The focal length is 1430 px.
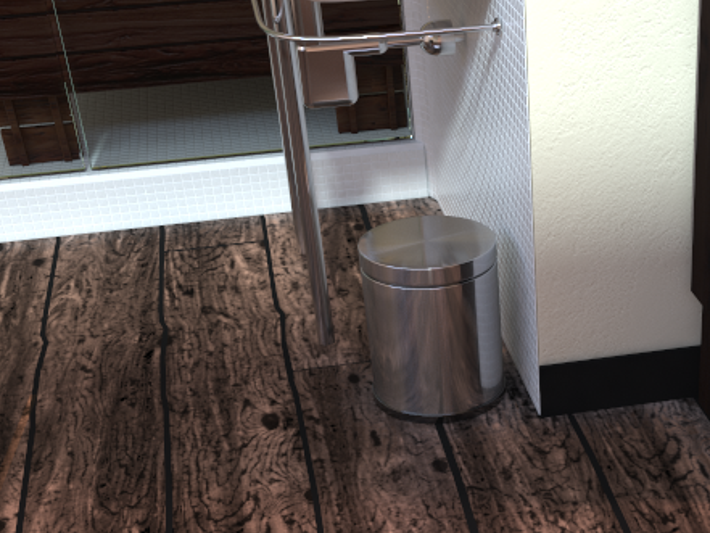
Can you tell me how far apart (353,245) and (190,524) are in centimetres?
100

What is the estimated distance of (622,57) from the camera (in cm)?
201

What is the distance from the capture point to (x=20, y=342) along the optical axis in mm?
2680

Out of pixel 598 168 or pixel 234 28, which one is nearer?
pixel 598 168

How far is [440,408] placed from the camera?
2.27 meters

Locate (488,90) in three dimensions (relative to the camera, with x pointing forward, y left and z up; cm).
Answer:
(232, -22, 28)

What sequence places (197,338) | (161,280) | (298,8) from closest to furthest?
(298,8)
(197,338)
(161,280)

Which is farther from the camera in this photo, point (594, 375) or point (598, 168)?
point (594, 375)

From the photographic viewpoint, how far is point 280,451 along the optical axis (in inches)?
88.4

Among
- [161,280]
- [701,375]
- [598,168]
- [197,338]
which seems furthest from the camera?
[161,280]

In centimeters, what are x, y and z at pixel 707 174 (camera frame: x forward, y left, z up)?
(203, -50, 13)

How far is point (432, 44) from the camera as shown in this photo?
245 cm

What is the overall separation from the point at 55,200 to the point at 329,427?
3.46ft

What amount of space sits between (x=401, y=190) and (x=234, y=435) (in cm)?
101

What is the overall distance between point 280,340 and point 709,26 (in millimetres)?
1009

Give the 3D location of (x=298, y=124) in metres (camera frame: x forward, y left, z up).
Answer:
(2.29, 0.08, 0.22)

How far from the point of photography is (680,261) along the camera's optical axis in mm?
2168

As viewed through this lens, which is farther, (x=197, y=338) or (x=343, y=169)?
(x=343, y=169)

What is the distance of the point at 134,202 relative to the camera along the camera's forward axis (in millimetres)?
3114

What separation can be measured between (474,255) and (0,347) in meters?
0.96

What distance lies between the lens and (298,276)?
2.85m

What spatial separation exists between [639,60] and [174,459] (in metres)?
0.93

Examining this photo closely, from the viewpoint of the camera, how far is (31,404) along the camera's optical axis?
2458 millimetres
